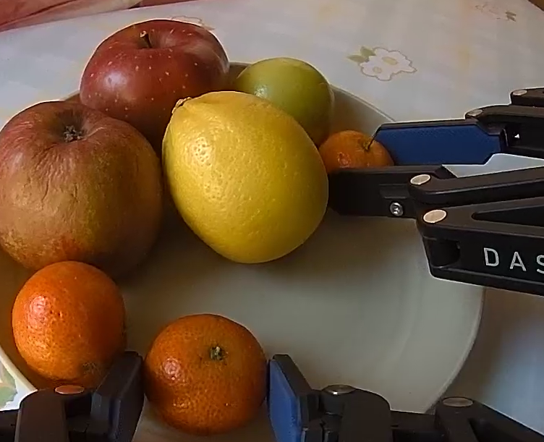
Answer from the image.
The darker red apple at [155, 82] farther than the brownish apple at [71, 187] by? Use mm. Roughly is fine. Number only.
Answer: 38
How far is the mandarin at [205, 375] from where the picture was taken? Use mm. Roughly is fine. Number only.
Answer: 140
Compute the norm of the vector from the darker red apple at [155, 82] to the yellow lemon at [244, 176]. Use mm. Roughly is fine. Number only.
Answer: 56
I wonder if the cream plate at [356, 320] is further away from the camera than the yellow lemon at [244, 176].
Answer: yes
What's the z-distance of the spot at [307, 47] from the camera? Use mm. Roughly is fine. Number only.
Answer: 339
